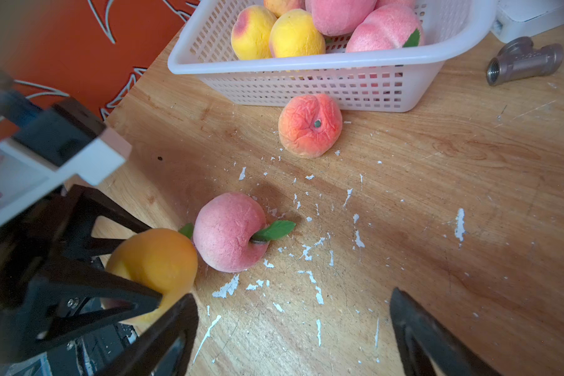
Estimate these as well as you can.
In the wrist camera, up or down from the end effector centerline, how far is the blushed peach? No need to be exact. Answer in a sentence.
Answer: You need 40mm up.
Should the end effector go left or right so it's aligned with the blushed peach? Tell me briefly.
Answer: My answer: right.
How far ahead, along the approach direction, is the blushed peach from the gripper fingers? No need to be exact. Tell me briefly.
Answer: Still 158mm.
